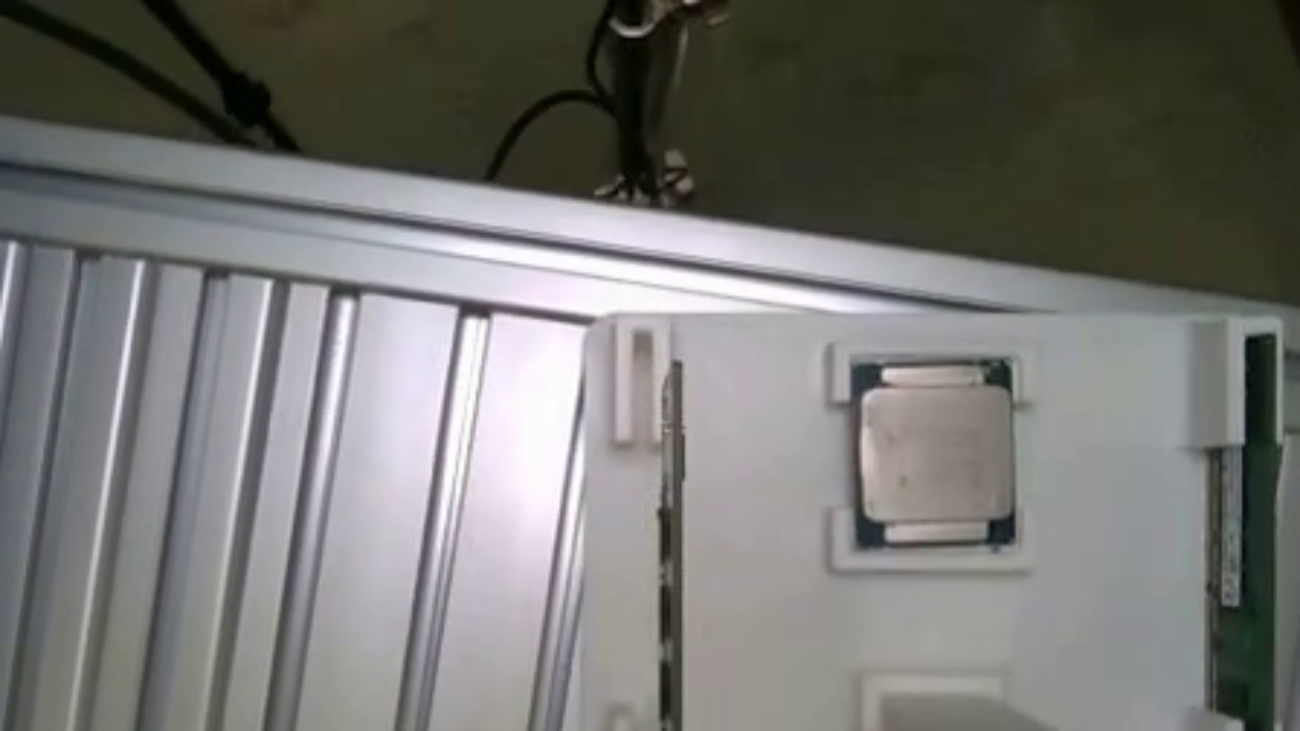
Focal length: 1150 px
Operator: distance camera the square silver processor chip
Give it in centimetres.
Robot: 32.0
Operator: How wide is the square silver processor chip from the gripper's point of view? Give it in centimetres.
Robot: 4.3
